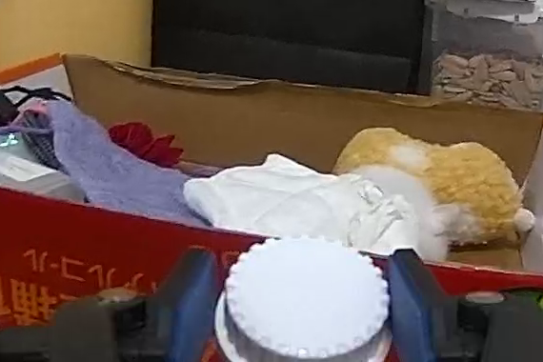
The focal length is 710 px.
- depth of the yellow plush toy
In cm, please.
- 35.7 cm
